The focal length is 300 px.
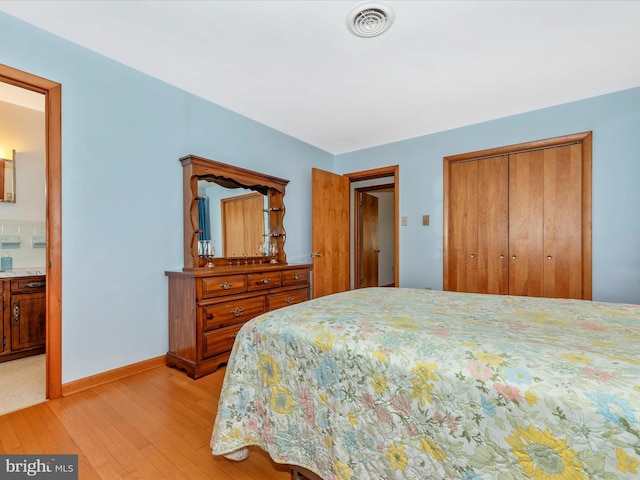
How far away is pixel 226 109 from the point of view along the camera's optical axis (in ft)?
9.79

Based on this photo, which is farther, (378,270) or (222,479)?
(378,270)

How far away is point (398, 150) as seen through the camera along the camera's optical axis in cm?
395

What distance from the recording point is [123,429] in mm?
1602

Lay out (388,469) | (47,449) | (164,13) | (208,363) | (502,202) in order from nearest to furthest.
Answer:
(388,469)
(47,449)
(164,13)
(208,363)
(502,202)

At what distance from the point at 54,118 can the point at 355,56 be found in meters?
2.06

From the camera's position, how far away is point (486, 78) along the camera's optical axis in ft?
8.16

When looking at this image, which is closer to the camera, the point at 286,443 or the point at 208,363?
the point at 286,443

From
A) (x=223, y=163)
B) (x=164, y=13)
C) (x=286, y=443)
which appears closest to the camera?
(x=286, y=443)

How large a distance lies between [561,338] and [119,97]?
2954 millimetres

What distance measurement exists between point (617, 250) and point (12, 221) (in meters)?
5.70

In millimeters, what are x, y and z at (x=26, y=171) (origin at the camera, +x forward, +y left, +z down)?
(3059, 2984, -696)

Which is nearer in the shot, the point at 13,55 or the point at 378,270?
the point at 13,55

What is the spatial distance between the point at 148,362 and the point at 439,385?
7.68ft

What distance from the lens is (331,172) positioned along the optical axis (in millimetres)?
4305

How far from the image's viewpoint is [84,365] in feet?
6.73

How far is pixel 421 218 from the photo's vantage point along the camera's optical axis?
12.3ft

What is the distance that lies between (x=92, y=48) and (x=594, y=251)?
444 centimetres

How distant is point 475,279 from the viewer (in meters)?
3.45

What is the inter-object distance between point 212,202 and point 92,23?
4.67 ft

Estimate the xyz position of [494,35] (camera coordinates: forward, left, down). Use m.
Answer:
(1.96, -1.14, -1.34)

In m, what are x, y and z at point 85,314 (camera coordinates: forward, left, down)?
(2.07, 1.61, 0.51)

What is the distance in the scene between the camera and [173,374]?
90.6 inches
